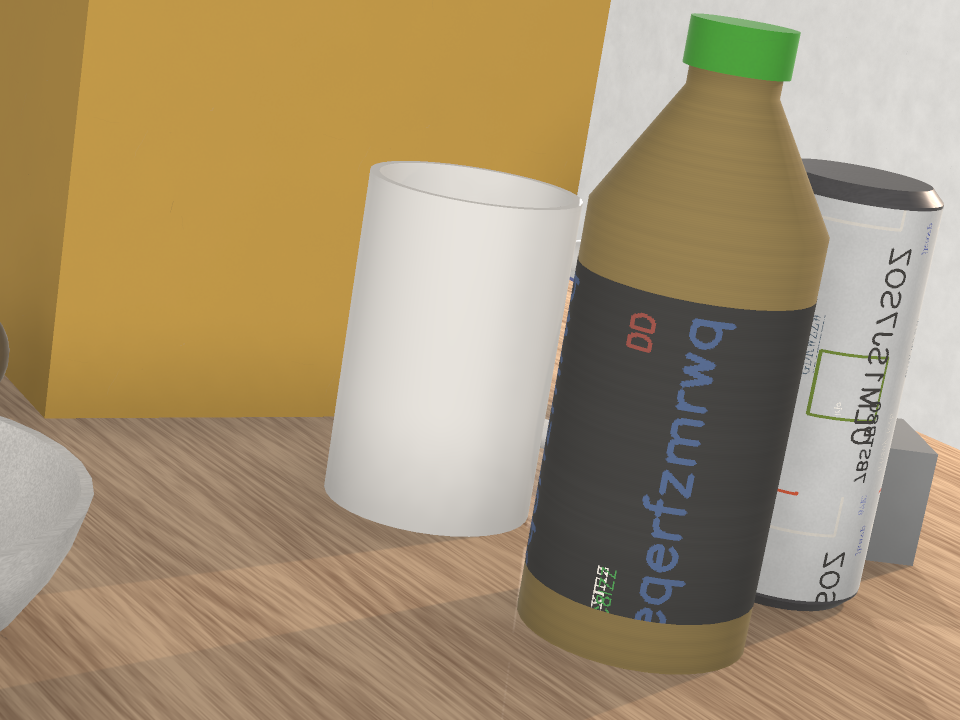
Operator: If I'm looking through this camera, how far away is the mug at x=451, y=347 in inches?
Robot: 23.8 inches
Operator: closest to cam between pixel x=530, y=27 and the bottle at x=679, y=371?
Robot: the bottle at x=679, y=371
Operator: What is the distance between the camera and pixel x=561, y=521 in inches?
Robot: 21.4 inches
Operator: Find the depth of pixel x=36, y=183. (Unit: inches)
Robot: 26.8 inches
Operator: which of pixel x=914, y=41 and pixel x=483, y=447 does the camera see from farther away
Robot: pixel x=914, y=41
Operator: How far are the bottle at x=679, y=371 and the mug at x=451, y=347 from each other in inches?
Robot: 4.2 inches
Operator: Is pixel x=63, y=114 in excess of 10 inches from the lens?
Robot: yes
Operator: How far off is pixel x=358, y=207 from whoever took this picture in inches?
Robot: 27.7 inches
